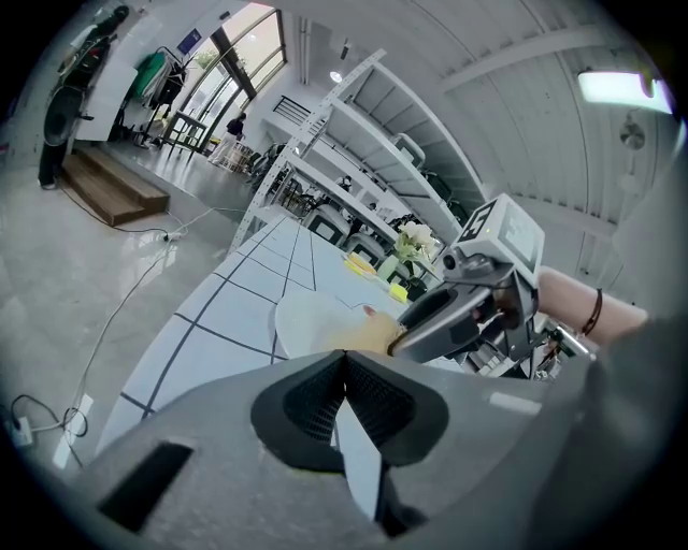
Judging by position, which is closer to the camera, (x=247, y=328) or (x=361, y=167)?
(x=247, y=328)

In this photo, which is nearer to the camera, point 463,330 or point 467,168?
point 463,330

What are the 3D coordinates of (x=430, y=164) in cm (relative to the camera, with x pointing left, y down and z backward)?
(-85.7, -106.2, -133.1)

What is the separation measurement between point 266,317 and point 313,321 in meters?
0.058

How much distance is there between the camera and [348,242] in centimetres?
130.6

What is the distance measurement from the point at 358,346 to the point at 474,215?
7.92 inches

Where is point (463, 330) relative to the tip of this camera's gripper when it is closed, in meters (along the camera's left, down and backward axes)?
(-0.088, -0.006, 0.001)

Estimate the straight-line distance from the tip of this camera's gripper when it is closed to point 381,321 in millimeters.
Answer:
45

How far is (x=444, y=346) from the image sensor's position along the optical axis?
4.42 inches

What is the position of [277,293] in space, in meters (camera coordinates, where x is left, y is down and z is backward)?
(0.084, 0.029, -0.195)

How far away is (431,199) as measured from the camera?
1.073 meters

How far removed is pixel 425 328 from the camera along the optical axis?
12.3cm

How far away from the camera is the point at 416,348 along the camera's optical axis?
12.0 centimetres

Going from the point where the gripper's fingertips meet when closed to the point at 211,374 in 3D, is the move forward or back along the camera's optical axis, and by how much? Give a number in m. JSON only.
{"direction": "back", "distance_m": 0.033}

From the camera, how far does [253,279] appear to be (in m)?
0.185

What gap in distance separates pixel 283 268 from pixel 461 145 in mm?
2669

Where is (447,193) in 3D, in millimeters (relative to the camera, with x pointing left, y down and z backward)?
(-865, -649, -1147)

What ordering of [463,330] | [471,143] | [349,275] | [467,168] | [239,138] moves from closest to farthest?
[463,330]
[349,275]
[467,168]
[471,143]
[239,138]

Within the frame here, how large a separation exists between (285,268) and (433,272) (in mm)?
1393

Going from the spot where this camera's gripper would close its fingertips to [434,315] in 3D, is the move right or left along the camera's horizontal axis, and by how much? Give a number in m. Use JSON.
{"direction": "right", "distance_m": 0.073}

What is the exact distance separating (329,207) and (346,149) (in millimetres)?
686

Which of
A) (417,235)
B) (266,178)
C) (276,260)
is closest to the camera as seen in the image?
(276,260)

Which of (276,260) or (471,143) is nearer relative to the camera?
(276,260)

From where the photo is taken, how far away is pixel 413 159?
1.005m

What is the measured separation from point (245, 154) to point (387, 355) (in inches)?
234.65

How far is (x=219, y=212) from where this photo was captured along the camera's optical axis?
133.6 cm

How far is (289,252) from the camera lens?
0.330 meters
